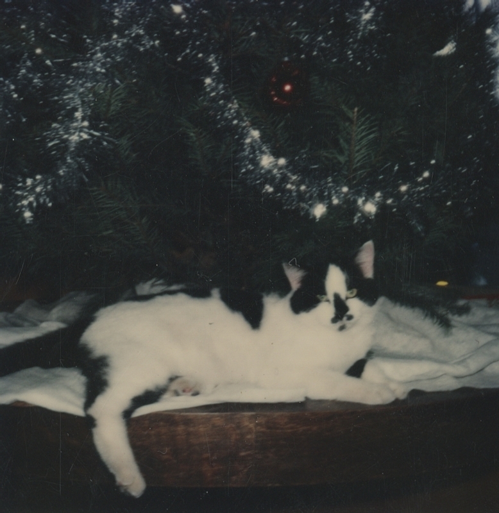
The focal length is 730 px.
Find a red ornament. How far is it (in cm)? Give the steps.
Pixel: (287, 85)
Opposite edges: (280, 106), (294, 63)
Size in pixels = sqrt((294 - 280)**2 + (106 - 63)**2) = 45 px
Real size ~ 6.0 cm
Distance from the camera = focal length * real size / size in pixels = 730 * 6.0 / 45 = 97.3 cm
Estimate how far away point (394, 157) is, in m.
0.997
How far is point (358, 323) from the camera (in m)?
1.078
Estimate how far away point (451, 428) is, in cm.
104.5
